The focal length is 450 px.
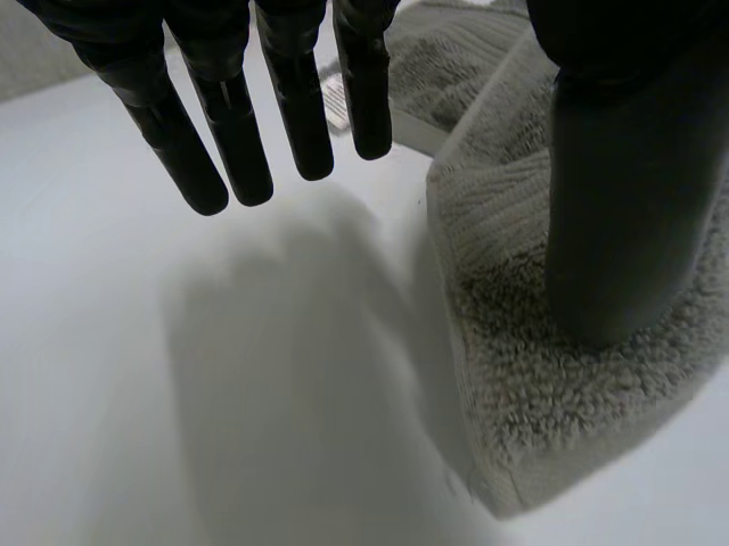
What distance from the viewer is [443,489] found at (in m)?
0.163

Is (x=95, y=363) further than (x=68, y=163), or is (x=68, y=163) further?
(x=68, y=163)

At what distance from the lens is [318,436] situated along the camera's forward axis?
184 millimetres

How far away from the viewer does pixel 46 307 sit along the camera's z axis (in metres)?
0.252

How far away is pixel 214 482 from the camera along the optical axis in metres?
0.178

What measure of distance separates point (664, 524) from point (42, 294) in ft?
1.034

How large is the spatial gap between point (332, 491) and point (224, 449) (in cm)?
5.0

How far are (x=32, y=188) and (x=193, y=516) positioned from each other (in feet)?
0.999

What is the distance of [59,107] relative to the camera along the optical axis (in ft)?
1.561

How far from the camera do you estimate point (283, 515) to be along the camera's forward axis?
165 mm

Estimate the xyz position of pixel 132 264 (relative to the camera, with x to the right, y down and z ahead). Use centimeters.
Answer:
(-13.8, -0.7, 26.3)

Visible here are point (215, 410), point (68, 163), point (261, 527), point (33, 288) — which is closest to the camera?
point (261, 527)

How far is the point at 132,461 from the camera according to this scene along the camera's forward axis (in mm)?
189

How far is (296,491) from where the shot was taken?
0.170 meters

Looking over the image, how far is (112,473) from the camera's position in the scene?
0.613 ft

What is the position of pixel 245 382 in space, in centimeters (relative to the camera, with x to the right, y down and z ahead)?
(-5.5, 4.9, 20.5)

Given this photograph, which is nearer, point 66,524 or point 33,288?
point 66,524

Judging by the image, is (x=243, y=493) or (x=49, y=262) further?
(x=49, y=262)

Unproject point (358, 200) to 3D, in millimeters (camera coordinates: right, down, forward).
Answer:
(-5, -47, 274)

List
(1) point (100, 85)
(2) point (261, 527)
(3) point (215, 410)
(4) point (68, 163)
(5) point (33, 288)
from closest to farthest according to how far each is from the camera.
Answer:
(2) point (261, 527) < (3) point (215, 410) < (5) point (33, 288) < (4) point (68, 163) < (1) point (100, 85)

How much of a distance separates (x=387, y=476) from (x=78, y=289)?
0.680 feet

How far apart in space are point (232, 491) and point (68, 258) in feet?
0.624

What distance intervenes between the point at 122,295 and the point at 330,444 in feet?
0.497
